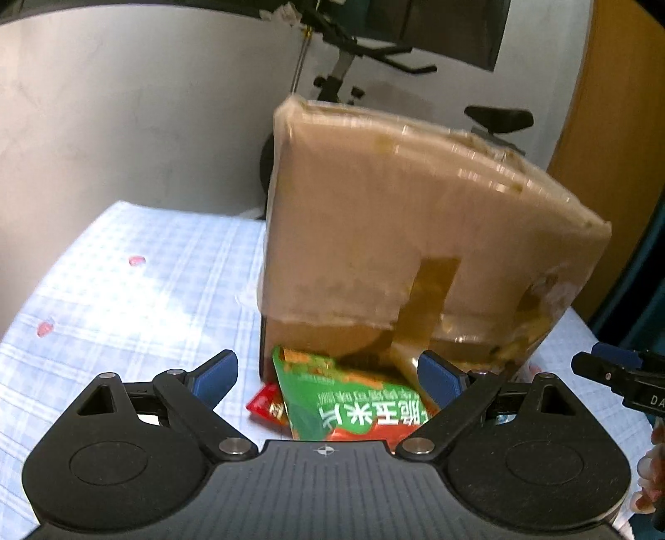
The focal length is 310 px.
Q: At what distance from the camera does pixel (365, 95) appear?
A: 123.2 centimetres
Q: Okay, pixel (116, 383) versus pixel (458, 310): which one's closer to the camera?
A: pixel (116, 383)
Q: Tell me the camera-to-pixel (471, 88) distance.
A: 98.8 centimetres
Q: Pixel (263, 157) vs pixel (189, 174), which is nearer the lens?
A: pixel (189, 174)
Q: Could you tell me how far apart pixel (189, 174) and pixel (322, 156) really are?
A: 115.9 centimetres
